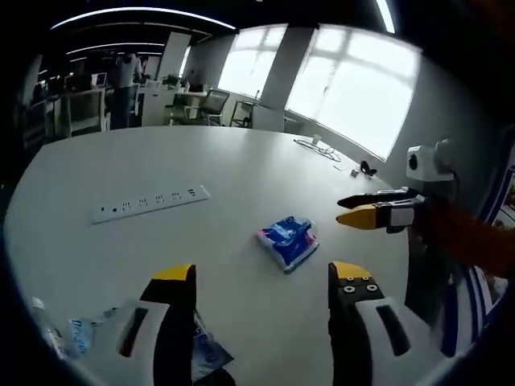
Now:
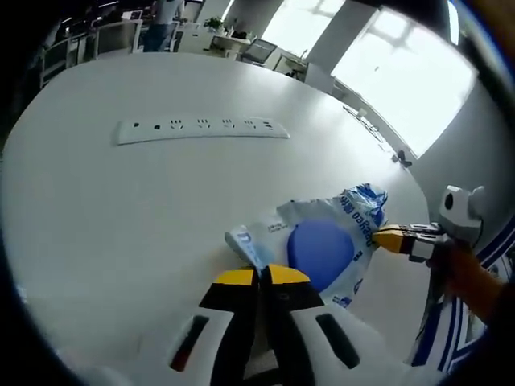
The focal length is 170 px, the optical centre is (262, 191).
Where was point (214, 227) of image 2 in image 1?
[146, 269]
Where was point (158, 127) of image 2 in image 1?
[115, 210]
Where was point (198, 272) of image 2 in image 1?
[138, 292]
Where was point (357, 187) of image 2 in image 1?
[279, 223]
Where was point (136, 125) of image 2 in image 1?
[102, 209]
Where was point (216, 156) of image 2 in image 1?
[150, 225]
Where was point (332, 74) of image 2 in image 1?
[286, 108]
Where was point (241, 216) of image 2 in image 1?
[162, 262]
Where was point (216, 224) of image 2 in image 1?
[147, 267]
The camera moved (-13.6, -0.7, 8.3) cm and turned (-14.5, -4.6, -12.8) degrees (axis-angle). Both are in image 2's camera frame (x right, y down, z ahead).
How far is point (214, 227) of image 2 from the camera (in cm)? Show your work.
Match in image 1: (146, 269)
Lens distortion: too large to triangulate
Estimated depth ≈ 15.1 cm
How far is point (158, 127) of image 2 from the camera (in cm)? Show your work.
Match in image 1: (115, 210)
Lens distortion: too large to triangulate
Estimated depth ≈ 18.8 cm
